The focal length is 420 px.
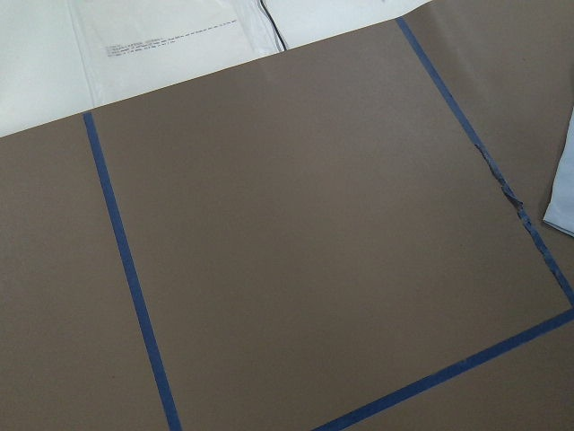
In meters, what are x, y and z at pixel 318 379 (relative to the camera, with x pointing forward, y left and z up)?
(0.385, -0.029, -0.149)

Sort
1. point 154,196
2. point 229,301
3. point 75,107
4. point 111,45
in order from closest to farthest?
point 229,301, point 154,196, point 75,107, point 111,45

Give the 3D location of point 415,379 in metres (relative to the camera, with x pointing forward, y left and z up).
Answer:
(0.388, -0.119, -0.150)

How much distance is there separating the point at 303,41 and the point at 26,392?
0.567 metres

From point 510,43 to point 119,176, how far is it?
504mm

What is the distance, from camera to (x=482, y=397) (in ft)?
1.261

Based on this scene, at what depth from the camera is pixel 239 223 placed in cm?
43.5

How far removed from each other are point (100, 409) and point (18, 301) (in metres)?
0.132

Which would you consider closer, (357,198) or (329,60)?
(357,198)

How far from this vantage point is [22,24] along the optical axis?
24.88 inches

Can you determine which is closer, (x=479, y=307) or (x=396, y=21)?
(x=479, y=307)

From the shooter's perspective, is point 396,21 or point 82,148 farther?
point 396,21

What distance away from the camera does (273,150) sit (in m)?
0.465

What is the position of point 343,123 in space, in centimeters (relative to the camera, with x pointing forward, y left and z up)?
(48.0, -6.4, 10.9)

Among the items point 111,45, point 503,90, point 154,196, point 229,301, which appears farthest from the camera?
point 111,45

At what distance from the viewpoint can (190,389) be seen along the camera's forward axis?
1.243ft

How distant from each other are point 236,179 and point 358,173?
5.26 inches

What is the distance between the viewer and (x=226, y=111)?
480 millimetres

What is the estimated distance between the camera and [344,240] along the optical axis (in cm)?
43.2

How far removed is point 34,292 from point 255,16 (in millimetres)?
500

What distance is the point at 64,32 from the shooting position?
62.9cm

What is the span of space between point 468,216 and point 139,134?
0.371 metres

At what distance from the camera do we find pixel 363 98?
0.493 m
